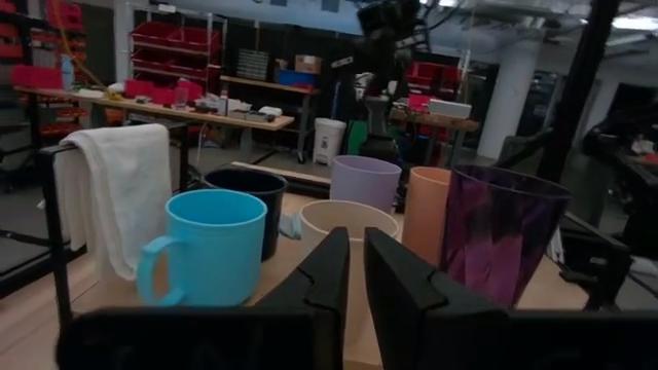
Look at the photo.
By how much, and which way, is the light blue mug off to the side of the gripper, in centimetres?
11 centimeters left
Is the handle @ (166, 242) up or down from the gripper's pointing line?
down
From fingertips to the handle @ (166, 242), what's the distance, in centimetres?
20 centimeters
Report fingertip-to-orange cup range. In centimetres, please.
27 centimeters
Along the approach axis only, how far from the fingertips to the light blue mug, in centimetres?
14 centimeters
